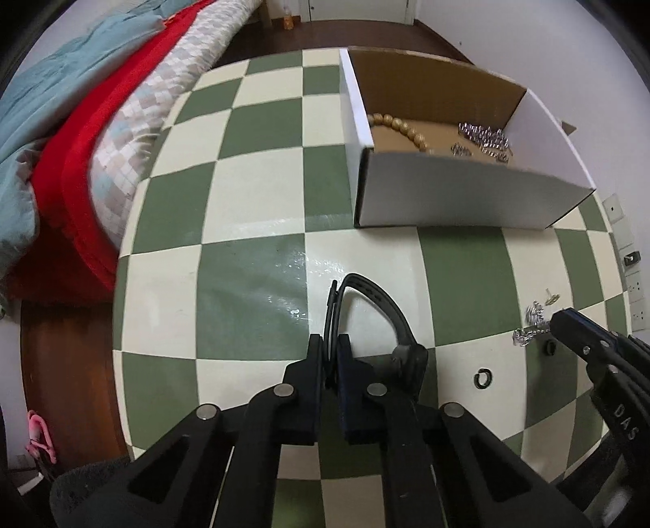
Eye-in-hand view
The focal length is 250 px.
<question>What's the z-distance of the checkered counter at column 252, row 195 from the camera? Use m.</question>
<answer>0.166 m.</answer>
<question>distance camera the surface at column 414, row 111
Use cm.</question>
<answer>17.6 cm.</answer>
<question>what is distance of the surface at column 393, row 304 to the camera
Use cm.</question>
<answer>13.2 cm.</answer>
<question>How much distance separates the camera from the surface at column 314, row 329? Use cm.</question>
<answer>14.0 cm.</answer>
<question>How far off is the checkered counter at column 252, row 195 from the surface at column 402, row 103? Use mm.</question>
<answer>148 mm.</answer>
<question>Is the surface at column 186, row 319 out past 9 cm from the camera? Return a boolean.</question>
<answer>True</answer>
